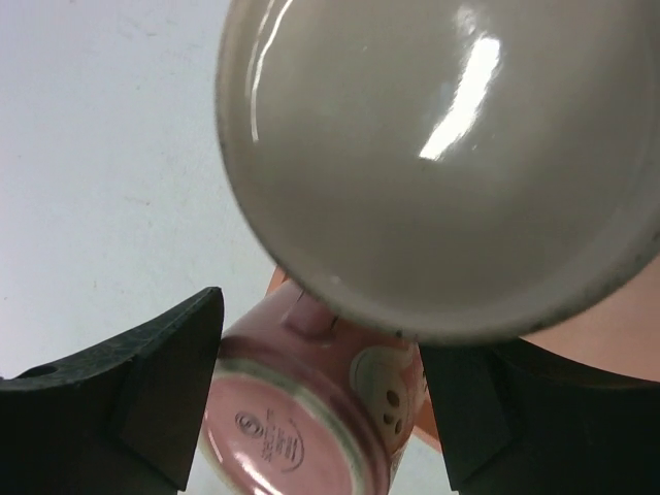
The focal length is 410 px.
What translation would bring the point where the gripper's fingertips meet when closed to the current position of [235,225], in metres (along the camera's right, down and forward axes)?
(-0.064, -0.034, 0.147)

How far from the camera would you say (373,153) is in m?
0.065

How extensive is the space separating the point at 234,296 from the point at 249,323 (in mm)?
193

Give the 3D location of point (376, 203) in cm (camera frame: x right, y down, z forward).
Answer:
(0.8, -0.7, 6.8)

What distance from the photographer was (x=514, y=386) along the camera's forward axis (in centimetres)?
7.4

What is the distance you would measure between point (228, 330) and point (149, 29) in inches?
9.27

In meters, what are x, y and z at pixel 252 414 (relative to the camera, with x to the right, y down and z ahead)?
(-0.024, 0.054, 0.130)

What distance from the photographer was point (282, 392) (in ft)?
0.396

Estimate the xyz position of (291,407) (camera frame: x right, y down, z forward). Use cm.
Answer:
(-1.1, 4.8, 12.1)

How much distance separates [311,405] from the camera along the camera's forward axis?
0.117 meters

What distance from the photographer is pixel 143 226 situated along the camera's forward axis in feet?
1.142

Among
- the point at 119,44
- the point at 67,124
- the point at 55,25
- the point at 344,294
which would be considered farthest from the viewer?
the point at 67,124

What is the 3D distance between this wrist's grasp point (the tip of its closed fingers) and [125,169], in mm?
260

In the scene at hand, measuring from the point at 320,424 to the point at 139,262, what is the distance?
30.5 centimetres

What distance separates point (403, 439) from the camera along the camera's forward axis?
131 mm

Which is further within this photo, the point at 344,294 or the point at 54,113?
the point at 54,113

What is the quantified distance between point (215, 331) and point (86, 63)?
28.7cm

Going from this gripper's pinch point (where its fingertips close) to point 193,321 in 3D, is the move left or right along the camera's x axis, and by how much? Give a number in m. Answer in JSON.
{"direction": "left", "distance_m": 0.035}

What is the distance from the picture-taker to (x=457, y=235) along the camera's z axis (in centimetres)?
6.3

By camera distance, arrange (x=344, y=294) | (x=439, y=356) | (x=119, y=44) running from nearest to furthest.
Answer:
1. (x=344, y=294)
2. (x=439, y=356)
3. (x=119, y=44)

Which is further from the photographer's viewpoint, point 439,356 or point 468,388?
point 439,356

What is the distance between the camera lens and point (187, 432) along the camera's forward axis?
0.110 metres

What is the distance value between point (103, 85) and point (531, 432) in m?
0.356

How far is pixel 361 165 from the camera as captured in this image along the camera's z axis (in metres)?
0.067

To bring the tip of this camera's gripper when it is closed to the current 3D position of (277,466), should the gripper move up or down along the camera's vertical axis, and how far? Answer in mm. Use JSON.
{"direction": "down", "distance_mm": 54}

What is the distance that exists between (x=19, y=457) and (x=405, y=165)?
0.225ft

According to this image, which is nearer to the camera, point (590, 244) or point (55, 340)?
point (590, 244)
